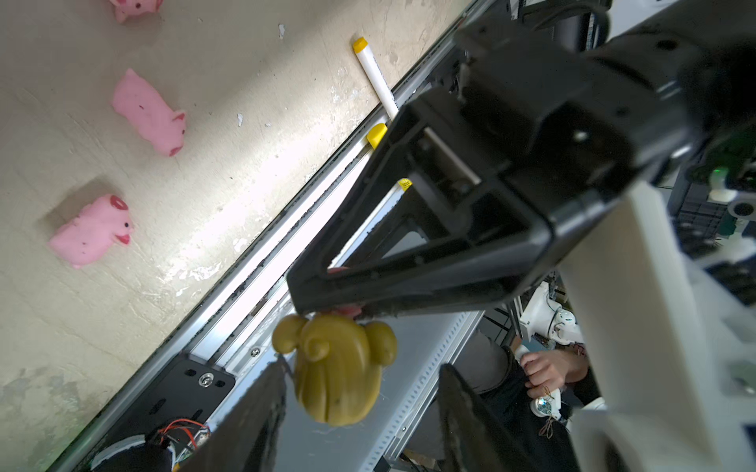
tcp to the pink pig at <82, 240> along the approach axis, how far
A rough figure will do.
About 9 cm
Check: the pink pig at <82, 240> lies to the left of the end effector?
Yes
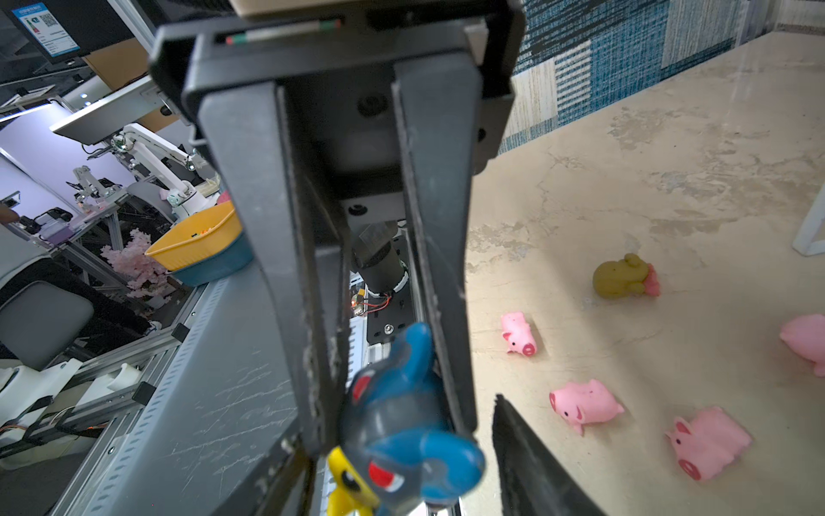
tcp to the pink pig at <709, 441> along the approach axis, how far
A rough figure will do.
About 5 cm
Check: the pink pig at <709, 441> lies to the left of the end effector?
No
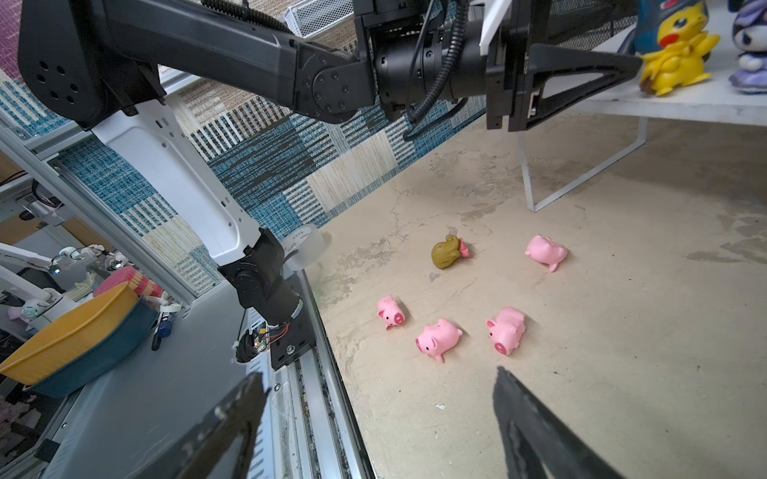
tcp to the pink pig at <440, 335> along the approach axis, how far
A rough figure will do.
About 16 cm
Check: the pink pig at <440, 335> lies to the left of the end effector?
No
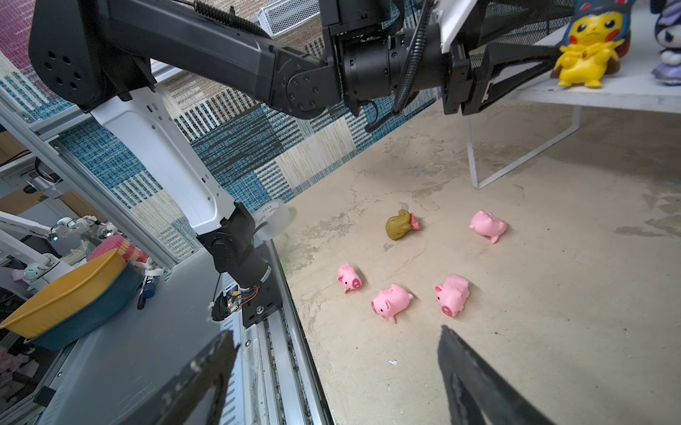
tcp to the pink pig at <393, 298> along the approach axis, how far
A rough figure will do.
About 15 cm
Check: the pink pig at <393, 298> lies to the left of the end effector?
No
